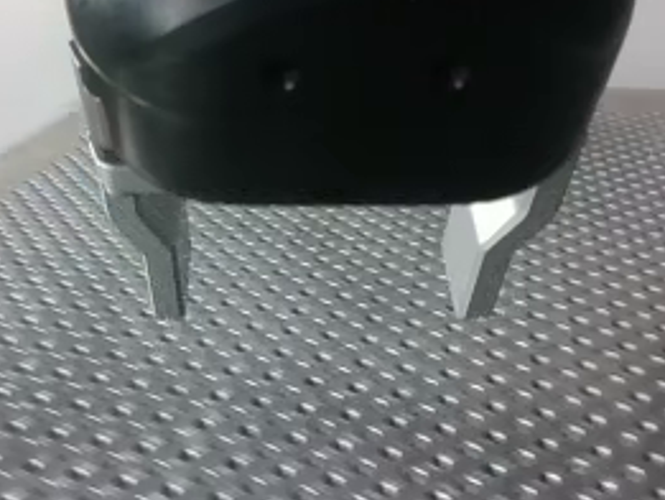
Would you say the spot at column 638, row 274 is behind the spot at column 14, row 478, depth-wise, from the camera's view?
yes
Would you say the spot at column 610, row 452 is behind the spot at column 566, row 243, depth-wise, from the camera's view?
no
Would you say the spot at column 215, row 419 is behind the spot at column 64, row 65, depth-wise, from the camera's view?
no
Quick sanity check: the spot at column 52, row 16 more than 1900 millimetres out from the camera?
no
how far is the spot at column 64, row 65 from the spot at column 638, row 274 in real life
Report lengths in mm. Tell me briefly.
Approximately 1195 millimetres.
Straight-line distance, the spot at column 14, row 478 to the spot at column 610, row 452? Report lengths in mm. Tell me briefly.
About 238 millimetres apart.
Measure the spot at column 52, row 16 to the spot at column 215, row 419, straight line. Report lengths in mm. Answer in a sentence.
I'd say 1207 millimetres.
